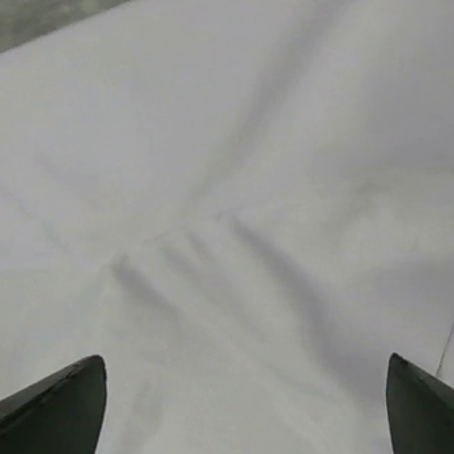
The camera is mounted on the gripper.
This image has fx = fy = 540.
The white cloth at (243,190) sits 11.1 centimeters from the gripper's fingertips.
